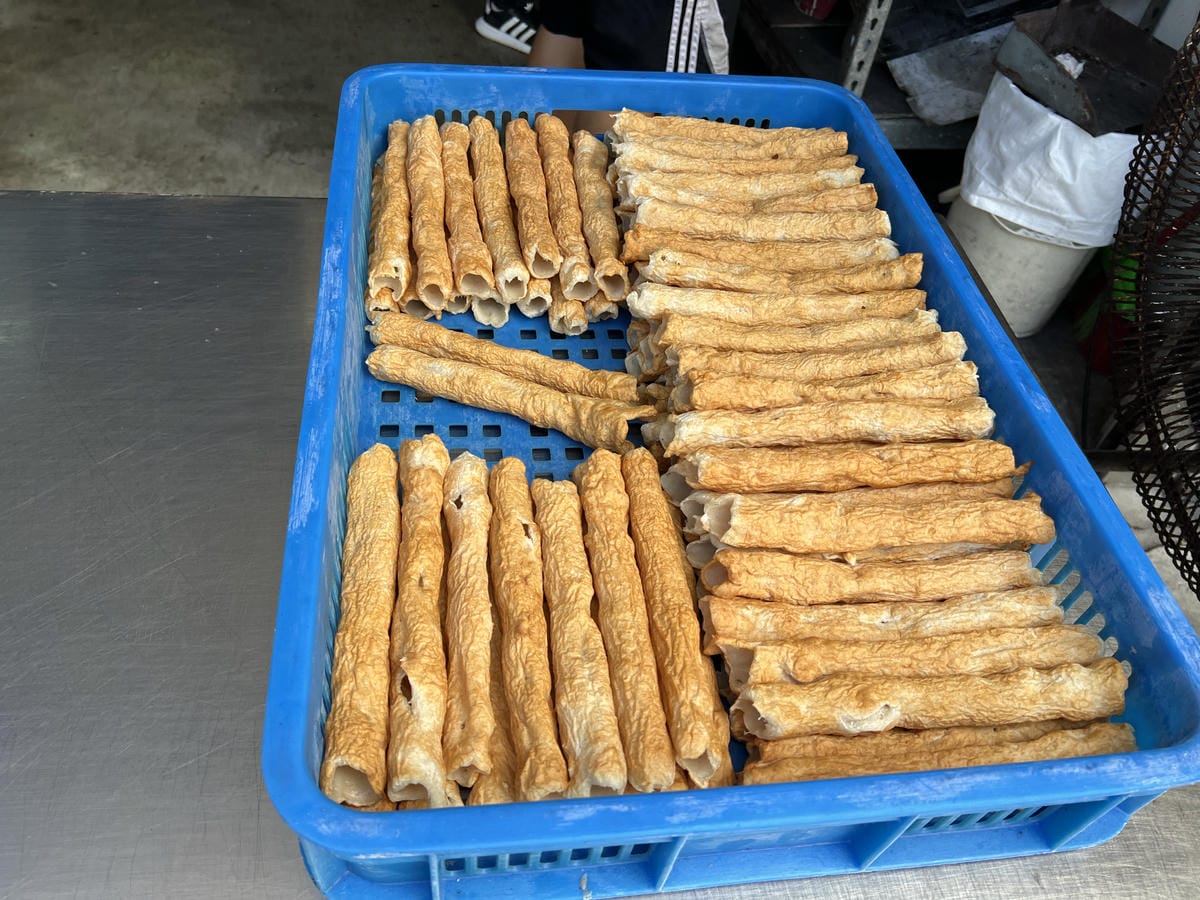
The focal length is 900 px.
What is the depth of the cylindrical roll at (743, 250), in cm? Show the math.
Edge pixels: (623, 244), (894, 258)
Real size ≈ 20.5 cm
Size in the image = √((894 − 623)² + (258 − 244)²) = 271 px
Distance from the camera = focal length × real size ÷ size in the image = 900 × 20.5 ÷ 271 = 68.1 cm
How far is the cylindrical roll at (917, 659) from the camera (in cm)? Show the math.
Edge pixels: (747, 666), (1102, 646)
Real size ≈ 19.1 cm
Size in the image = √((1102 − 747)² + (666 − 646)²) = 356 px
Distance from the camera = focal length × real size ÷ size in the image = 900 × 19.1 ÷ 356 = 48.3 cm
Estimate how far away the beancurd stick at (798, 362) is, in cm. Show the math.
Edge pixels: (670, 370), (966, 351)
Real size ≈ 19.6 cm
Size in the image = √((966 − 670)² + (370 − 351)²) = 297 px
Distance from the camera = focal length × real size ÷ size in the image = 900 × 19.6 ÷ 297 = 59.4 cm
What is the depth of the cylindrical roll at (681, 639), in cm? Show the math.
Edge pixels: (632, 450), (712, 785)
Real size ≈ 18.9 cm
Size in the image = √((712 − 632)² + (785 − 450)²) = 344 px
Distance from the camera = focal length × real size ÷ size in the image = 900 × 18.9 ÷ 344 = 49.4 cm
